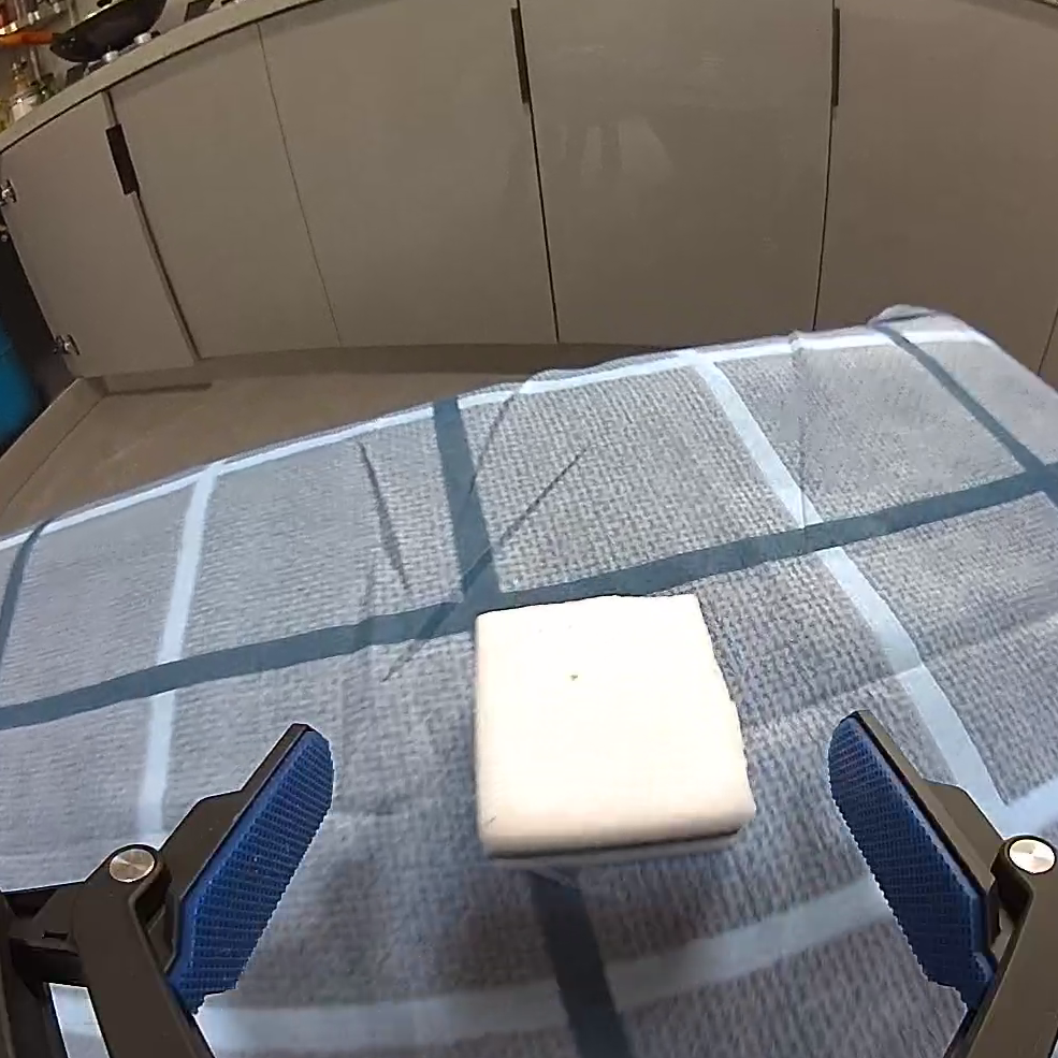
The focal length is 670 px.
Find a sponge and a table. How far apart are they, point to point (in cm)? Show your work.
Sponge: pixel (605, 719), depth ≈ 13.4 cm
Table: pixel (44, 654), depth ≈ 18.8 cm
Difference across the image ≈ 20.4 cm
Depth difference = 18.8 - 13.4 = 5.4 cm
Total distance = √(difference across the image² + depth difference²) = √(20.4² + 5.4²) = 21.1 cm
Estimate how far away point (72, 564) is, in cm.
21.9
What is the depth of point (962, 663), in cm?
16.1
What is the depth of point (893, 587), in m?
0.18
